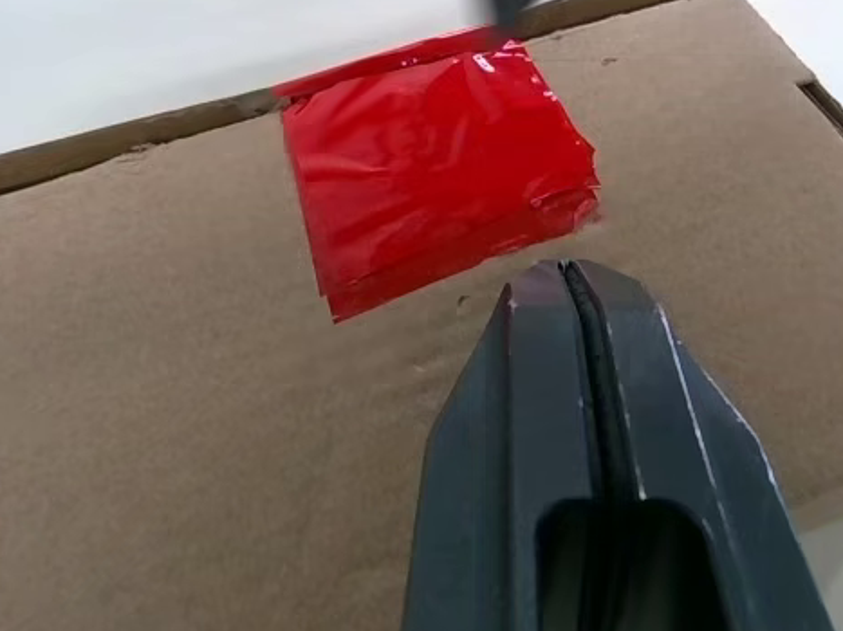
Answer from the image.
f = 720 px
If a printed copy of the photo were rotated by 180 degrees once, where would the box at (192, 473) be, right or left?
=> Right.
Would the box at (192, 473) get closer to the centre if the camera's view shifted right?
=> No.
